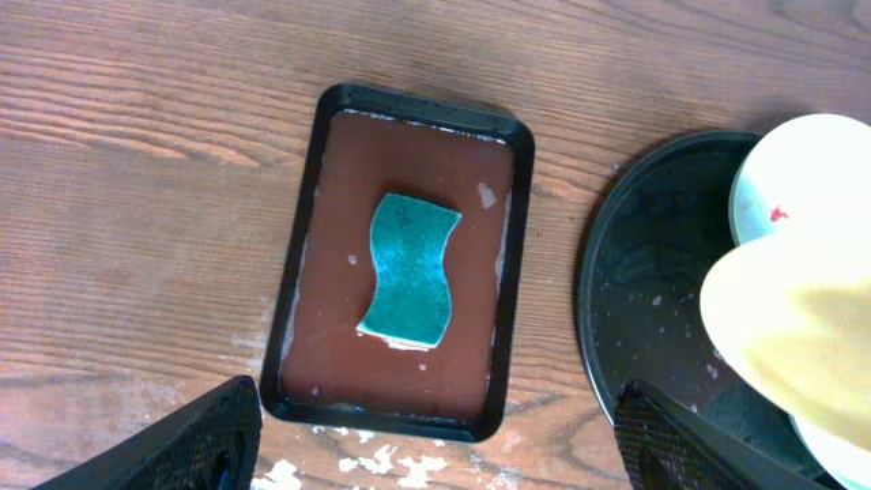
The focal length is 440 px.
The forward offset of the sponge from the gripper's fingertips along the approach axis is 8.7 inches.
The horizontal offset in the image from the tool tip to the sponge is 1.0 inches left.
